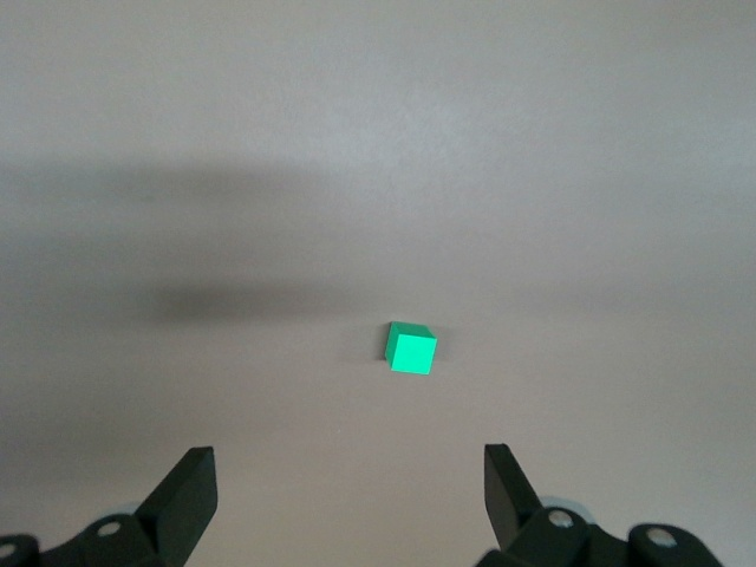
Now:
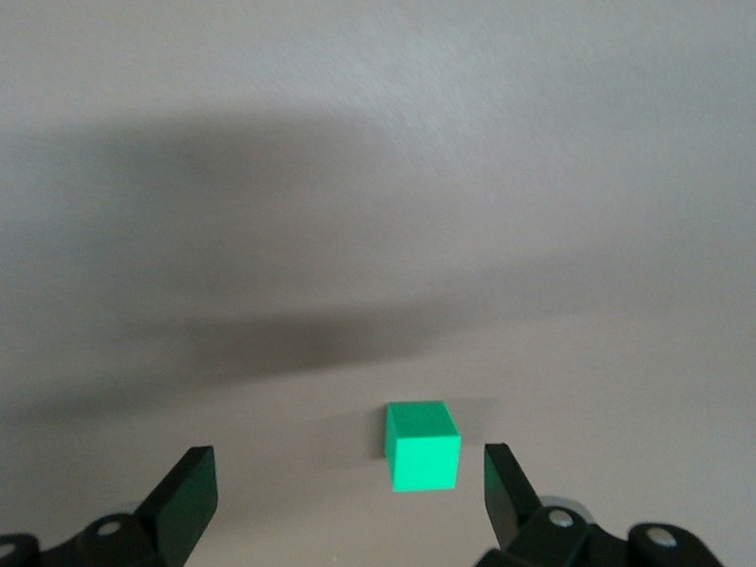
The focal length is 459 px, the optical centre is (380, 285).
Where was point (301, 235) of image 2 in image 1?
[364, 203]
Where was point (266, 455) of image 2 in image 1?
[314, 343]
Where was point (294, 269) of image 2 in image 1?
[356, 223]
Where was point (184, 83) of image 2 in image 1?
[318, 108]
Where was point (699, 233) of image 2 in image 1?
[594, 241]
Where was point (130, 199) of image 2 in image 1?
[273, 166]
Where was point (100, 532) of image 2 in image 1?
on the gripper
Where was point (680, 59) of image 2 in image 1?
[587, 139]
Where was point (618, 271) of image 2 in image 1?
[545, 256]
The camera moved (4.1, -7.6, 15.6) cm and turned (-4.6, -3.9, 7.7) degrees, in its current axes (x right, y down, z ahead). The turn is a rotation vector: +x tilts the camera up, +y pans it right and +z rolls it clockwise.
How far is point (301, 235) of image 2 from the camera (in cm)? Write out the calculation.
In image 1: (364, 203)
Lens distortion: small
Without the rotation = (364, 203) rotated by (4.6, 3.9, -7.7) degrees = (382, 165)
Disparity in x = 382 - 301 = 81 px
Pixels from centre = 382 - 380 = 2 px
Depth = (focal length * move right - pixels from centre * move ahead) / disparity = (459 * 4.1 - 2 * 15.6) / 81 = (1881.9 - 31.2) / 81 = 1850.7 / 81 = 22.8 cm
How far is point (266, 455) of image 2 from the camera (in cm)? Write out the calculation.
In image 1: (314, 343)
Lens distortion: small
Without the rotation = (314, 343) rotated by (4.6, 3.9, -7.7) degrees = (352, 312)
Disparity in y = 312 - 455 = -143 px
Pixels from centre = 312 - 285 = 27 px
Depth = (focal length * move down - pixels from centre * move ahead) / disparity = (459 * (-7.6) - 27 * 15.6) / (-143) = (-3488.4 - 421.2) / (-143) = -3909.6 / (-143) = 27.3 cm
